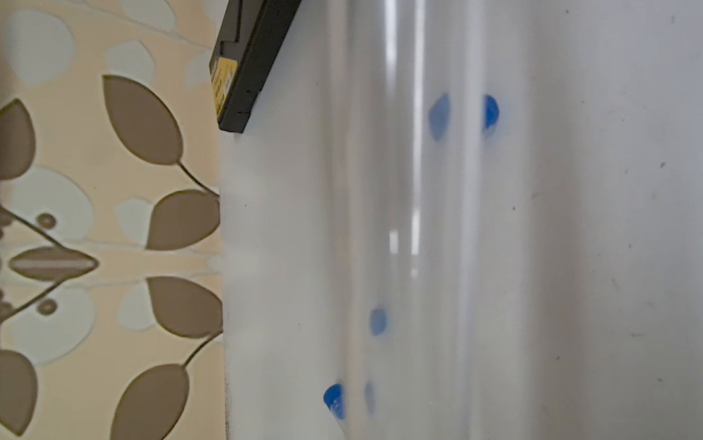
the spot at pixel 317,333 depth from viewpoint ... 34.8 cm.
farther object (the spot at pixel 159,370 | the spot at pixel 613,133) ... The spot at pixel 159,370.
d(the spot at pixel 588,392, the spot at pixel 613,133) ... 8.9 cm.
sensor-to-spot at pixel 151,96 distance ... 61.6 cm.
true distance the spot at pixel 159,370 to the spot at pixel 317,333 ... 31.2 cm.
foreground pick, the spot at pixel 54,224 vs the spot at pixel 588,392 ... The spot at pixel 588,392.
